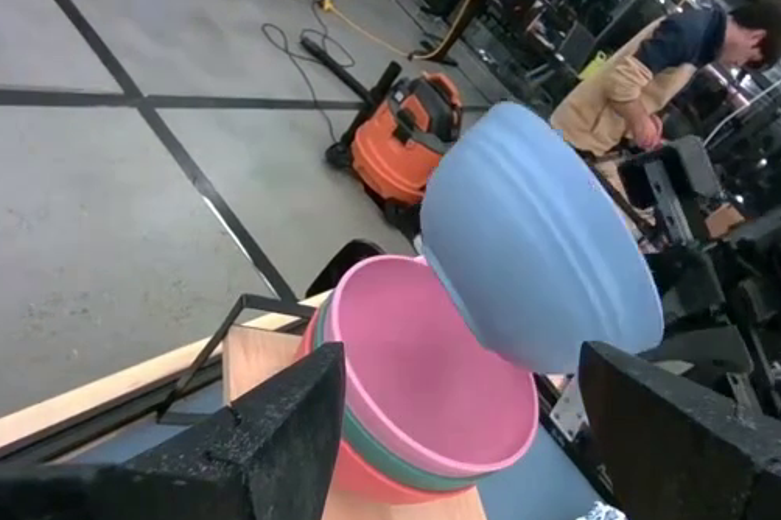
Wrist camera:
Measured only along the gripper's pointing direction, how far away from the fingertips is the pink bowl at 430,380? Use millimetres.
Looks like 188 mm.
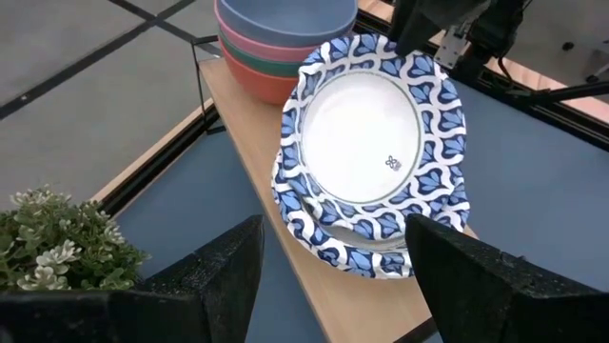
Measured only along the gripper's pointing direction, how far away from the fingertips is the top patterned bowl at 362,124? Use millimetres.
Looks like 199 mm.
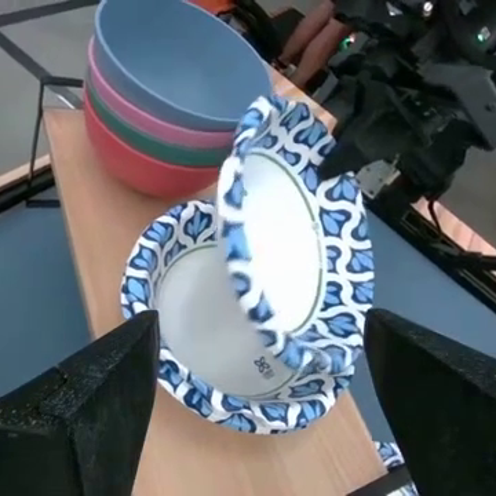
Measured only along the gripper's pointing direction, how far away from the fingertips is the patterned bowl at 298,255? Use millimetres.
Looks like 231 mm.
